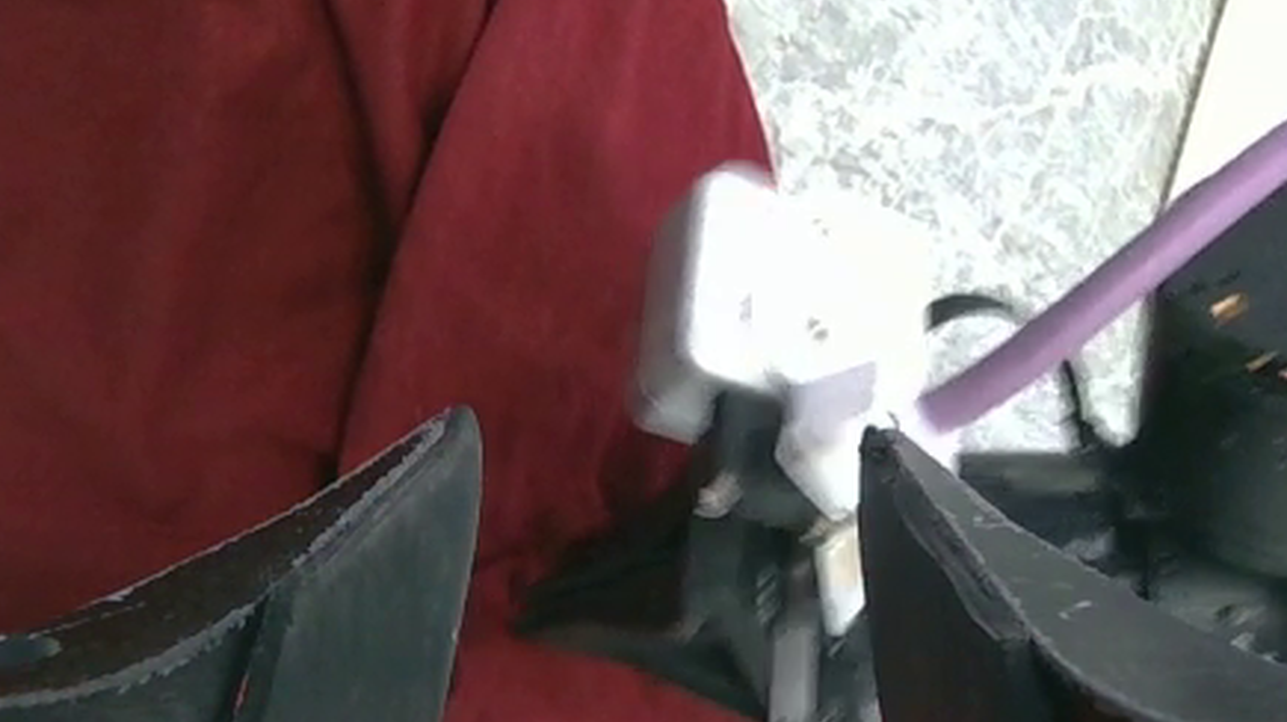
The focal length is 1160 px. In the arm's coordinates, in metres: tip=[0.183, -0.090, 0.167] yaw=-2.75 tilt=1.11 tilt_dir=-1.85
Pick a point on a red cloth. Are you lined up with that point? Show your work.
Red cloth: at (252, 57)
Going straight down, the gripper lands at: (132, 343)
Offset right in the picture ≈ 0.026 m
Offset up in the picture ≈ 0.062 m
Picture right, in the arm's axes = (cos(yaw), sin(yaw)) = (cos(-2.75), sin(-2.75)) = (-0.924, -0.382)
Picture up, in the arm's axes = (-sin(yaw), cos(yaw)) = (0.382, -0.924)
Move = offset right × picture right + offset up × picture up = 0.026 × (-0.924, -0.382) + 0.062 × (0.382, -0.924) = (0.000, -0.067) m
Goal = tip + move = (0.183, -0.090) + (0.000, -0.067) = (0.183, -0.157) m
Length of the move = √(0.000² + (-0.067)²) = 0.067 m
Lined up (within 0.02 m)? 0.067 ≥ 0.02, so no
